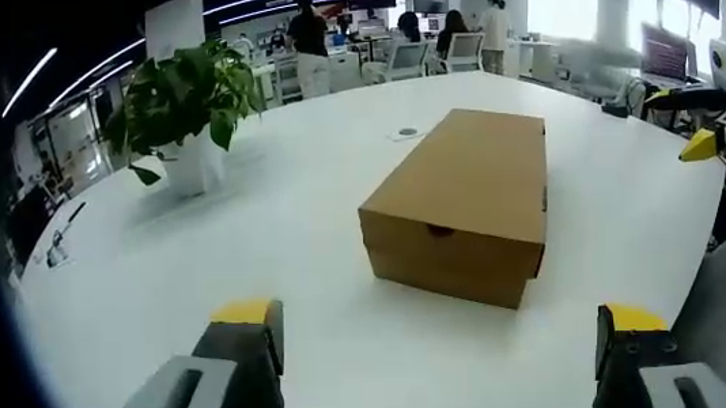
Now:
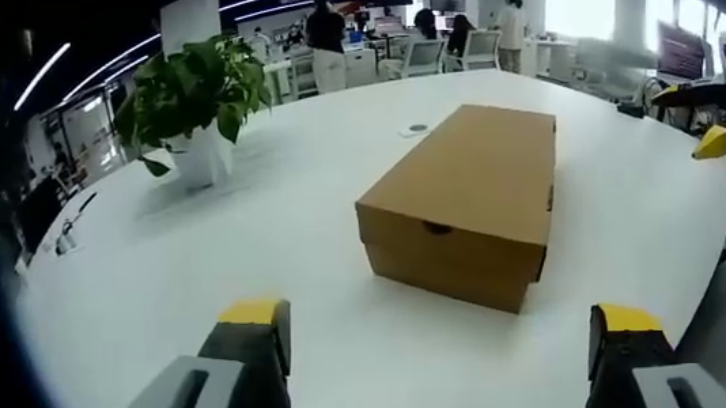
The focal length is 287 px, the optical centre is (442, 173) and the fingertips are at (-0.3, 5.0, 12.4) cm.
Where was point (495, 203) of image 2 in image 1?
[494, 205]
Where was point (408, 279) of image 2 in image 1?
[410, 281]
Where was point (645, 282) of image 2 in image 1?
[635, 276]
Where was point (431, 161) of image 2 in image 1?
[429, 166]
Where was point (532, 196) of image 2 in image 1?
[526, 197]
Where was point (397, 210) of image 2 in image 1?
[400, 214]
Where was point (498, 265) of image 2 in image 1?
[497, 265]
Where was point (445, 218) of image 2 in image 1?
[446, 220]
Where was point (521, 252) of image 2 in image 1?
[520, 251]
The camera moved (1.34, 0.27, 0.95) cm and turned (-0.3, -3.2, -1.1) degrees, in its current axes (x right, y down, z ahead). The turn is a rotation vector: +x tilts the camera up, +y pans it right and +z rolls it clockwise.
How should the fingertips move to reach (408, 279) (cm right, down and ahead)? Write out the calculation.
In image 1: (410, 281)
Lens distortion: small
Without the rotation = (410, 281) rotated by (0.3, 3.2, 1.1) degrees = (424, 278)
Parallax in x = 424 - 408 = 16 px
Pixels from centre = 424 - 442 = -18 px
Depth = (focal length × move right - pixels from centre × move ahead) / parallax = (287 × 1.34 - (-18) × 0.95) / 16 = (384.58 - (-17.1)) / 16 = 401.68 / 16 = 25.1 cm
Right of the camera ≈ -3.1 cm
Down from the camera ≈ 9.7 cm
From the fingertips = (right, down, depth) - fingertips = (-3.1, 9.7, 25.1) - (-0.3, 5.0, 12.4) = (-2.8, 4.7, 12.7) cm
Between the fingers? no
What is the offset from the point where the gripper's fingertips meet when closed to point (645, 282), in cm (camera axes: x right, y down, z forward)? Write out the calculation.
In image 1: (635, 276)
Lens distortion: too large to triangulate
Depth ≈ 23.7 cm
Right of the camera ≈ 21.9 cm
Down from the camera ≈ 11.7 cm
From the fingertips = (right, down, depth) - fingertips = (21.9, 11.7, 23.7) - (-0.3, 5.0, 12.4) = (22.2, 6.7, 11.3) cm
Between the fingers? no
